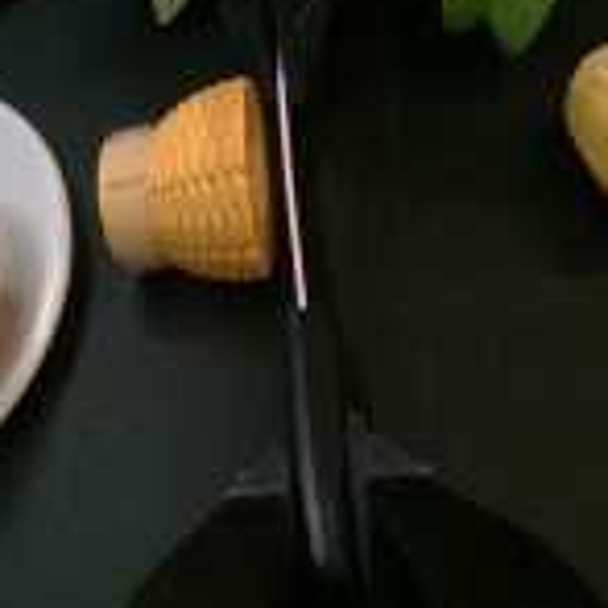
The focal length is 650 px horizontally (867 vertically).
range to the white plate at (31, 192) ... 18.3 cm.
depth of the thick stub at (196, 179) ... 15.2 cm.
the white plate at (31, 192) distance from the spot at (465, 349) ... 12.4 cm.
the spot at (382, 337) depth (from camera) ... 17.5 cm.
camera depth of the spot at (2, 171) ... 18.8 cm.
